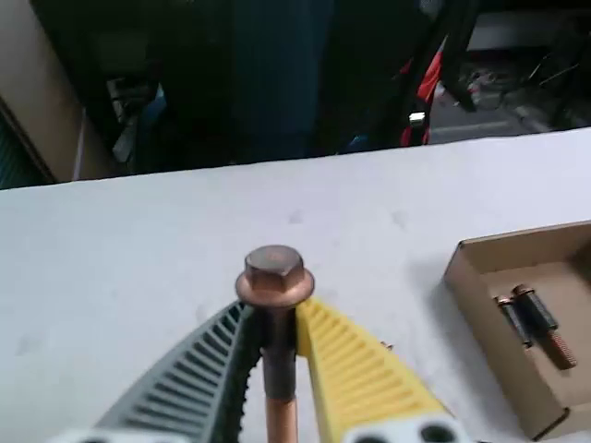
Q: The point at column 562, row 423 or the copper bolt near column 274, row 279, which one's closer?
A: the copper bolt near column 274, row 279
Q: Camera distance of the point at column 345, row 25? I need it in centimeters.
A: approximately 52.7cm
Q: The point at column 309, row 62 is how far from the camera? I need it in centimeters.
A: approximately 49.1cm
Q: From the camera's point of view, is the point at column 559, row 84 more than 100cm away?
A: yes
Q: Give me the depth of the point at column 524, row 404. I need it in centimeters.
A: approximately 29.7cm
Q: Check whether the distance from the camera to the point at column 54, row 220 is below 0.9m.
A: yes
